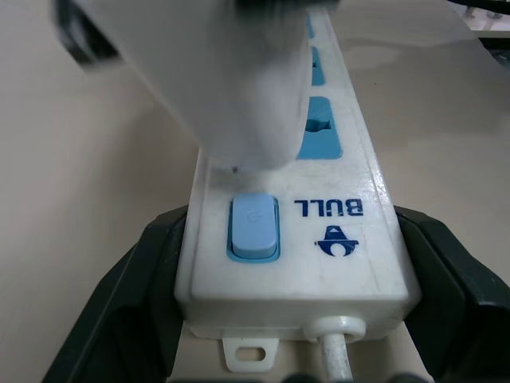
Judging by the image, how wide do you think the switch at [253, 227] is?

0.011 metres wide.

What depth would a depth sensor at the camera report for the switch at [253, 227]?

It's 0.077 metres away.

